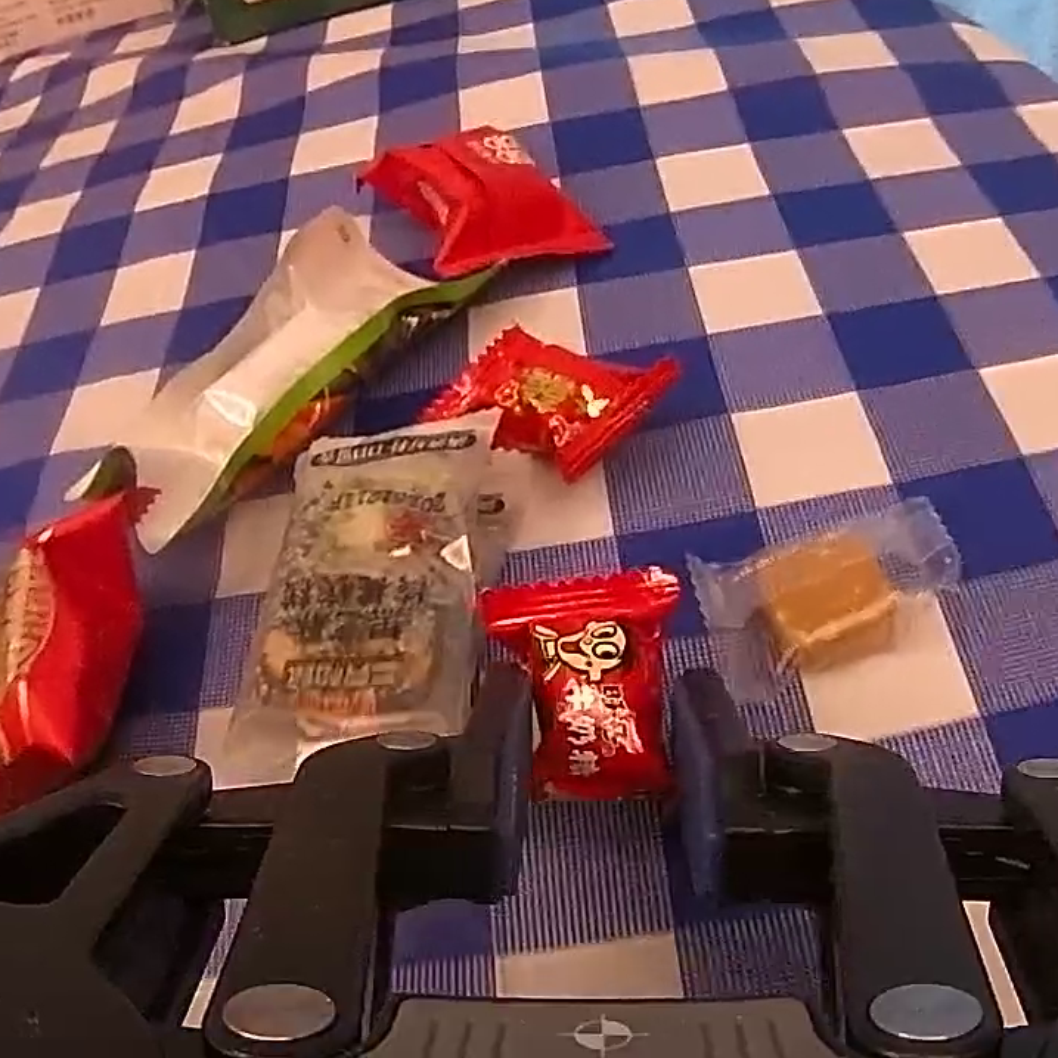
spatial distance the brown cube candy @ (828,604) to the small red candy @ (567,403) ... 3 inches.
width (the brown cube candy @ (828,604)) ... 1 inch.
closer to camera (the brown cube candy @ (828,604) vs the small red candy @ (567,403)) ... The brown cube candy.
